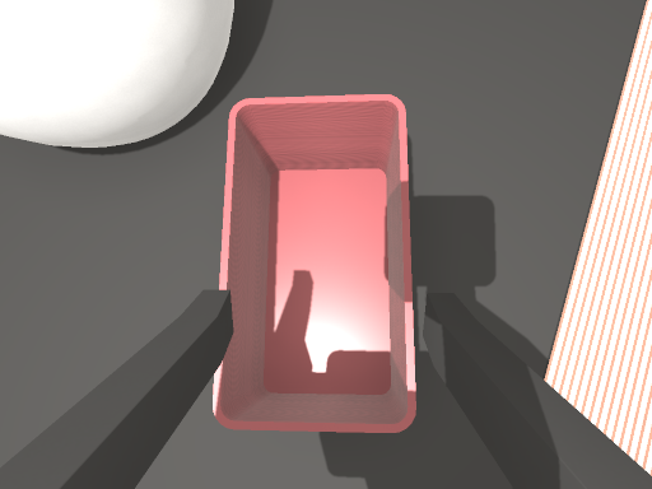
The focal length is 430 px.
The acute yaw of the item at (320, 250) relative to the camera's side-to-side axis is 90 degrees.
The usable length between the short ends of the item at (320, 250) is 13.0 cm.
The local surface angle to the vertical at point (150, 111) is 14 degrees.
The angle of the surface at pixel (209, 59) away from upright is 16 degrees.
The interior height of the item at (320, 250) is 7.7 cm.
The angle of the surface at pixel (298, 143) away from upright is 0 degrees.
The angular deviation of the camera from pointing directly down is 12 degrees.
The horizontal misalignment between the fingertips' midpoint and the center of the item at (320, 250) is 2.8 cm.
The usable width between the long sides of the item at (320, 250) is 7.0 cm.
